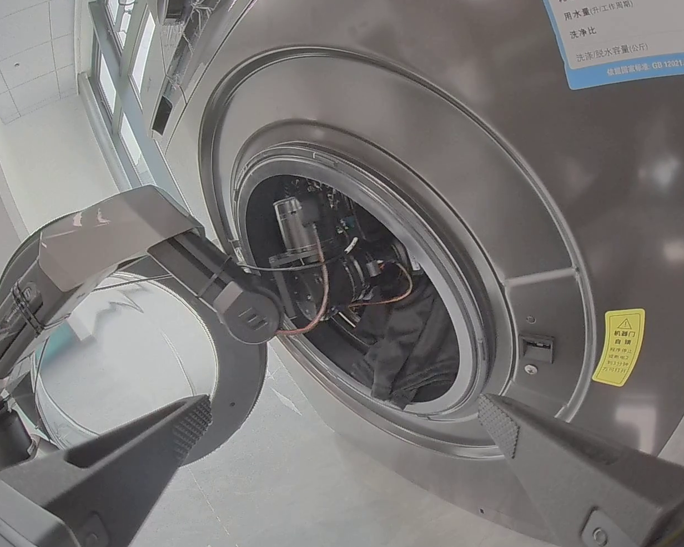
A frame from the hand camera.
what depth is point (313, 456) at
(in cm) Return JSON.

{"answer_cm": 64}

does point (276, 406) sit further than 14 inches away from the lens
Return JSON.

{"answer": true}

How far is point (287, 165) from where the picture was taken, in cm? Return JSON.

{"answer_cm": 21}

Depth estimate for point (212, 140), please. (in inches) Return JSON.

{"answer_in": 11}

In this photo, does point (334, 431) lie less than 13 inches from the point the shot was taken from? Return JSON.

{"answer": false}

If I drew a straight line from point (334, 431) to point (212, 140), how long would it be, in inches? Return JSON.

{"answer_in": 27}

